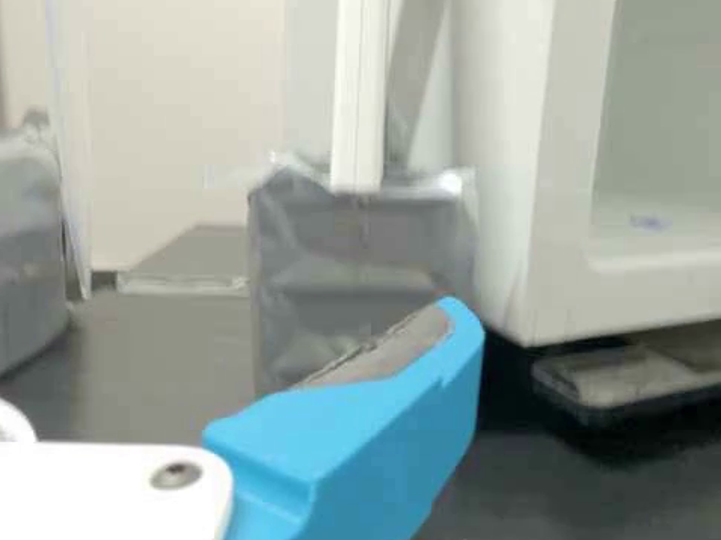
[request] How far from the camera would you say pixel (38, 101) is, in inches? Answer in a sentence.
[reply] The z-distance from the camera to pixel (38, 101) is 43 inches.
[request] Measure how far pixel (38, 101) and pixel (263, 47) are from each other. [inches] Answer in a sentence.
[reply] The straight-line distance between pixel (38, 101) and pixel (263, 47) is 15 inches.
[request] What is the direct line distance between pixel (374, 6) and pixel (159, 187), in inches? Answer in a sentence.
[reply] Pixel (374, 6) and pixel (159, 187) sit about 36 inches from each other.
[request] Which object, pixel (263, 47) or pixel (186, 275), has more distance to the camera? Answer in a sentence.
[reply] Out of pixel (263, 47) and pixel (186, 275), the one further from the camera is pixel (263, 47).
